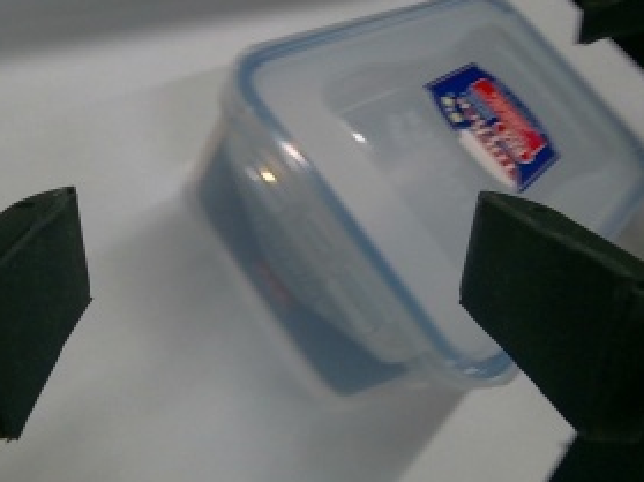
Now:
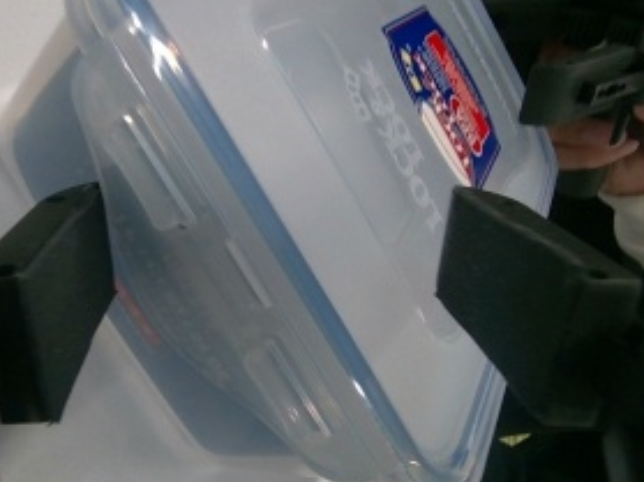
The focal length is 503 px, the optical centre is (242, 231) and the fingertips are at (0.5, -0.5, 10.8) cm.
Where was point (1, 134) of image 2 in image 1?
[188, 189]
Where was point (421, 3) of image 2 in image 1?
[469, 61]
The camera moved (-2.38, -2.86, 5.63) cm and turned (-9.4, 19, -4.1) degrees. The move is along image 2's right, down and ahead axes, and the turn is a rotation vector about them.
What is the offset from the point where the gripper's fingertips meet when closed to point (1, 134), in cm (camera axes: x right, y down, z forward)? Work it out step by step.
In image 1: (188, 189)
Lens distortion: small
Without the rotation = (188, 189) rotated by (9.4, -19, 4.1) degrees = (8, 84)
Parallax in y = 84 − 134 = -50 px
Pixels from centre = 84 − 231 = -147 px
Depth = (focal length × move down − pixels from centre × move ahead) / parallax = (503 × (-2.86) − (-147) × 5.63) / (-50) = (-1438.58 − (-827.61)) / (-50) = -610.97 / (-50) = 12.2 cm
Right of the camera = (x − centre x) × depth / focal length = (1 − 242) × 12.2 / 503 = -5.8 cm
Down from the camera = (y − centre y) × depth / focal length = (134 − 231) × 12.2 / 503 = -2.4 cm
Offset = (right, down, depth) − fingertips = (-5.8, -2.4, 12.2) − (0.5, -0.5, 10.8) = (-6.3, -1.9, 1.4) cm
Between the fingers? no
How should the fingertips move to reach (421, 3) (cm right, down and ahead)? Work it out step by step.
In image 1: (469, 61)
Lens distortion: small
Without the rotation = (469, 61) rotated by (9.4, -19, 4.1) degrees = (310, -6)
Parallax in x = 310 − 421 = -111 px
Pixels from centre = 310 − 242 = 68 px
Depth = (focal length × move right − pixels from centre × move ahead) / parallax = (503 × (-2.38) − 68 × 5.63) / (-111) = (-1197.14 − 382.84) / (-111) = -1579.98 / (-111) = 14.2 cm
Right of the camera = (x − centre x) × depth / focal length = (421 − 242) × 14.2 / 503 = 5.1 cm
Down from the camera = (y − centre y) × depth / focal length = (3 − 231) × 14.2 / 503 = -6.4 cm
Offset = (right, down, depth) − fingertips = (5.1, -6.4, 14.2) − (0.5, -0.5, 10.8) = (4.6, -5.9, 3.4) cm
Between the fingers? no
